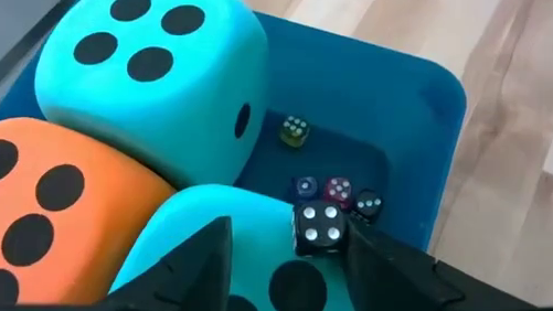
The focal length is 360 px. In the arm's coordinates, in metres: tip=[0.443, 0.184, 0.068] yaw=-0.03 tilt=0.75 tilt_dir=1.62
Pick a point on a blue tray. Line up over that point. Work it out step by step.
Blue tray: at (418, 108)
Going straight down, the gripper lands at: (289, 228)
Offset right in the image ≈ 0.061 m
Offset up in the image ≈ 0.063 m
Image right, in the arm's axes = (cos(yaw), sin(yaw)) = (cos(-0.03), sin(-0.03)) = (1.000, -0.030)
Image up, in the arm's axes = (-sin(yaw), cos(yaw)) = (0.030, 1.000)
Move = offset right · image right + offset up · image up = 0.061 · (1.000, -0.030) + 0.063 · (0.030, 1.000) = (0.063, 0.061) m
New position = tip + move = (0.443, 0.184) + (0.063, 0.061) = (0.506, 0.245) m
Distance to move = √(0.063² + 0.061²) = 0.088 m
Lined up already (within 0.02 m)? 0.088 ≥ 0.02, so no
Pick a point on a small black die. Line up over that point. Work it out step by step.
Small black die: at (319, 229)
Going straight down, the gripper lands at: (289, 228)
Offset right in the image ≈ 0.008 m
Offset up in the image ≈ -0.003 m
Image right, in the arm's axes = (cos(yaw), sin(yaw)) = (cos(-0.03), sin(-0.03)) = (1.000, -0.030)
Image up, in the arm's axes = (-sin(yaw), cos(yaw)) = (0.030, 1.000)
Move = offset right · image right + offset up · image up = 0.008 · (1.000, -0.030) + (-0.003) · (0.030, 1.000) = (0.008, -0.003) m
New position = tip + move = (0.443, 0.184) + (0.008, -0.003) = (0.451, 0.181) m
Distance to move = √(0.008² + (-0.003)²) = 0.009 m
Lined up already (within 0.02 m)? 0.009 < 0.02, so yes
